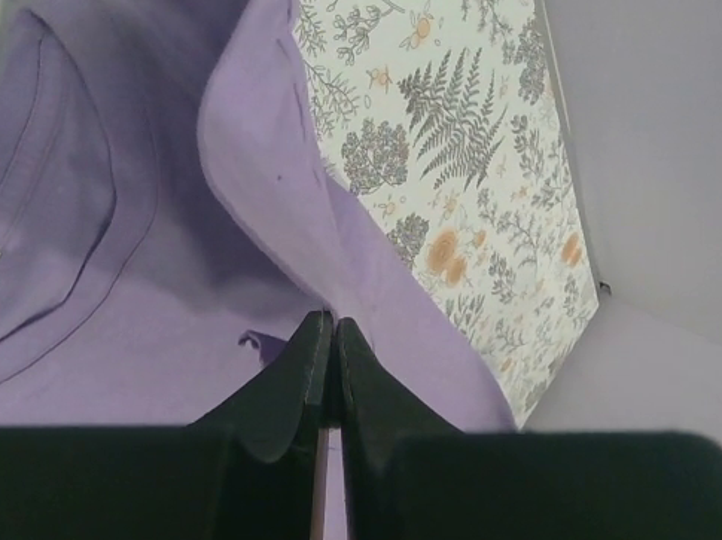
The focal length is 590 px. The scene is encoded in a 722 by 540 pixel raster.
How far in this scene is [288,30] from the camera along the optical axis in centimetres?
26.5

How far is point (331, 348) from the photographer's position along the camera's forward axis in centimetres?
11.6

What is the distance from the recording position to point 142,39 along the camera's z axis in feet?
0.743

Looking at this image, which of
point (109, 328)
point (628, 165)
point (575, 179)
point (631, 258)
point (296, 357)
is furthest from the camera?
point (631, 258)

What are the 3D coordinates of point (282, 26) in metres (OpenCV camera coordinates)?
(-0.035, -0.108, 0.254)

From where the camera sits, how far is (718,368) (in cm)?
86.9

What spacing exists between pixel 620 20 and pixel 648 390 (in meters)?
0.617

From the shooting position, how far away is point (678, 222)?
2.160ft

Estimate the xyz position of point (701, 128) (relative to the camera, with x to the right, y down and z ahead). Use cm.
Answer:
(29.3, -12.2, 50.9)

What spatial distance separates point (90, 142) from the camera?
0.234 m

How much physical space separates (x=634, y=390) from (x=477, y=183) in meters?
0.573

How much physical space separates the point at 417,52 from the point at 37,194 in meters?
0.242

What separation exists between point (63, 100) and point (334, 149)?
0.541 ft

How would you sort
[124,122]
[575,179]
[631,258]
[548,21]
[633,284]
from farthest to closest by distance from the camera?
[633,284]
[631,258]
[575,179]
[548,21]
[124,122]

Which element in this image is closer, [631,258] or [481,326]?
[481,326]

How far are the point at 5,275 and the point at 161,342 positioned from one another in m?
0.090

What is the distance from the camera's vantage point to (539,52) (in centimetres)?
48.0

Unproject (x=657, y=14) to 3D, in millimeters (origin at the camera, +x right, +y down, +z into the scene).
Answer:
(219, -189, 432)

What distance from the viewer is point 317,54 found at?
0.310m

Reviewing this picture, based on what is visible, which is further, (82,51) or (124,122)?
(124,122)

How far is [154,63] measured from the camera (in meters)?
0.234

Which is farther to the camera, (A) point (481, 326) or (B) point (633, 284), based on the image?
(B) point (633, 284)

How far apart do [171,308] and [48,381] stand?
2.62 inches
